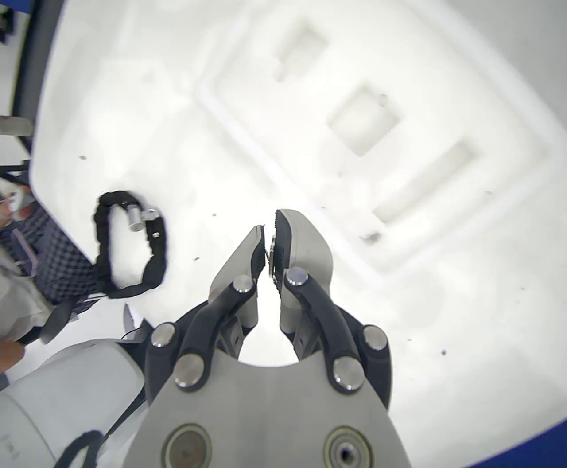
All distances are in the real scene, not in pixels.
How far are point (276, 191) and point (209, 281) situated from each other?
0.18 meters

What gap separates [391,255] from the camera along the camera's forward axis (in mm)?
208

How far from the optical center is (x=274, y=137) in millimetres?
221

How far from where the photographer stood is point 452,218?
7.23 inches

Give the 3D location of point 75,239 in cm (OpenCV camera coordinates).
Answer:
(-43.8, 2.3, 45.2)

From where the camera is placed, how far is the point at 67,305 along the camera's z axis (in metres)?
0.58

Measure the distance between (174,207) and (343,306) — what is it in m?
0.29

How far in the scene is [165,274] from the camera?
0.38 meters

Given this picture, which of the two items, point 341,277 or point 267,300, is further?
point 267,300

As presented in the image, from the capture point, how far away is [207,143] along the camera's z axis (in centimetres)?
28.8

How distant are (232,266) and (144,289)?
361 mm

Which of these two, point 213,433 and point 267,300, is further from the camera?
point 267,300

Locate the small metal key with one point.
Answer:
[269,253]

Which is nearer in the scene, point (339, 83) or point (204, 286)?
point (339, 83)

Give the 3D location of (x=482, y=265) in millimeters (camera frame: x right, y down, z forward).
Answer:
(222, 39, 208)

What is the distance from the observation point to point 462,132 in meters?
0.17

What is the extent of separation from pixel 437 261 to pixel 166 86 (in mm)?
413

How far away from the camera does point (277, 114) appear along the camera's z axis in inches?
8.46
